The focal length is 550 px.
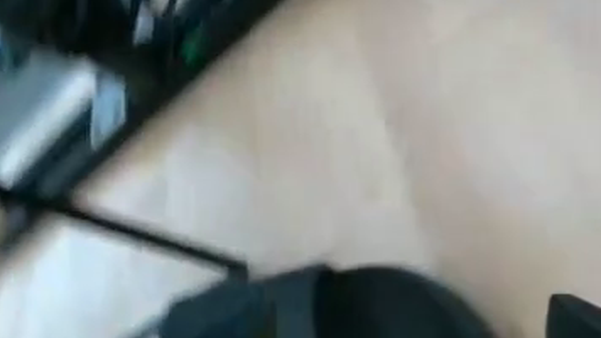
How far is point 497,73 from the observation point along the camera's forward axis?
0.247 meters

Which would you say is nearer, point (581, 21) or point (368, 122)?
point (581, 21)

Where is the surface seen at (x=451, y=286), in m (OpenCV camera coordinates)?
(0.063, 0.049, 0.220)

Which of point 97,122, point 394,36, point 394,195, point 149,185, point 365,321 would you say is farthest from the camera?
point 97,122

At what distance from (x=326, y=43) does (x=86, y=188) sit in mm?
280

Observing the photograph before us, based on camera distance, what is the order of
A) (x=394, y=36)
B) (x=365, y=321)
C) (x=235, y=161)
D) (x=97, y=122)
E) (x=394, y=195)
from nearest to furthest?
(x=365, y=321) < (x=394, y=195) < (x=394, y=36) < (x=235, y=161) < (x=97, y=122)

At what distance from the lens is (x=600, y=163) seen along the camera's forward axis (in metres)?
0.197

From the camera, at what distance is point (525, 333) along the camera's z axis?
0.625 ft

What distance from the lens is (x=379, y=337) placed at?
200mm

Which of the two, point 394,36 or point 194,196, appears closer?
point 394,36

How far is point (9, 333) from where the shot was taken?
1.671 feet

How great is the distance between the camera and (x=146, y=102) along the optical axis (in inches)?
18.21

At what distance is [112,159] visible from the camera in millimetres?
497

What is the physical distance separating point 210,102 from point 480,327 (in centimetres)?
28.0

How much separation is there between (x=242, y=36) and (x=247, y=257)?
179 millimetres

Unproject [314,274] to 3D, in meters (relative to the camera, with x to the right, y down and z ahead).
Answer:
(0.006, 0.043, 0.219)

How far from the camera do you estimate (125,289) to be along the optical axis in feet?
1.313

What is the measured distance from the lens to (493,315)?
0.202m

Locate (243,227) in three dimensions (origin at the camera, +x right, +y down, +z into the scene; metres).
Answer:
(-0.033, 0.035, 0.333)

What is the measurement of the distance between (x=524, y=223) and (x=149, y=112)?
341mm

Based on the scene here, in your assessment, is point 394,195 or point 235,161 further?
point 235,161

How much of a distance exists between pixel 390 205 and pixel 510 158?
0.203 feet

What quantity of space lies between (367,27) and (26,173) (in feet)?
1.380
